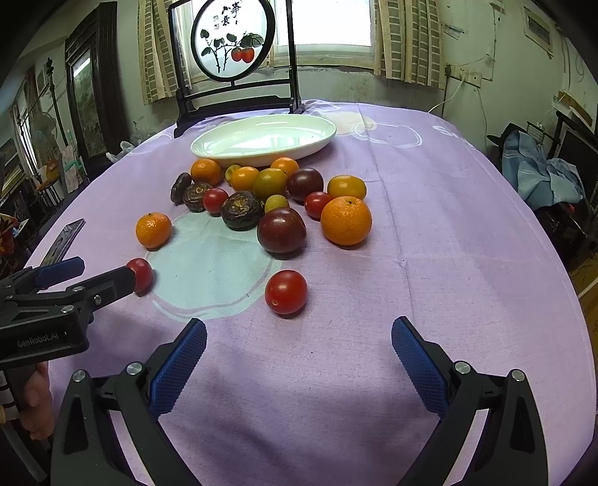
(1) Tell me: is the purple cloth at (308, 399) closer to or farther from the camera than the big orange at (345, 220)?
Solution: closer
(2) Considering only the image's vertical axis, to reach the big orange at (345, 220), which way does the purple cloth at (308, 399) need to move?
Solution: up
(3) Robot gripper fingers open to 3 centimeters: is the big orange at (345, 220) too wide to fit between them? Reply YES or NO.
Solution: YES
